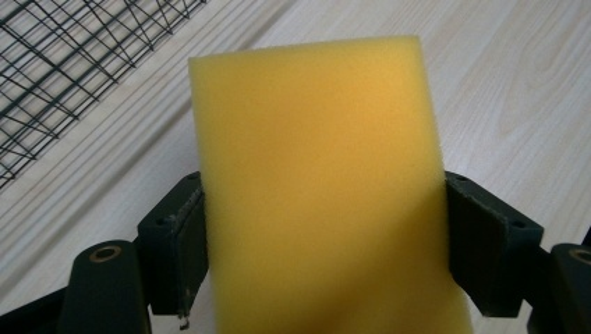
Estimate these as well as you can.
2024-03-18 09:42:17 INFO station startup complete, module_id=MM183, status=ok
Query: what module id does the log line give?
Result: the module id in the log is MM183.
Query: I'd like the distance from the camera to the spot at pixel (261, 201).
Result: 7.5 centimetres.
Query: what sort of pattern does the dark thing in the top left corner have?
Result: it has a criss-cross grid of thin dark wires.
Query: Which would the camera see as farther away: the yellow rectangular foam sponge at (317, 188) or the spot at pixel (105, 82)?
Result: The spot at pixel (105, 82).
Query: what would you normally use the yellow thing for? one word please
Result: cleaning
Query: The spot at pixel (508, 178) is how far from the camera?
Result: 17.3 centimetres.
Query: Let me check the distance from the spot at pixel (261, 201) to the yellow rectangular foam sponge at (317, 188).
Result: 1.4 centimetres.
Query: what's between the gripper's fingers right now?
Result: a yellow sponge
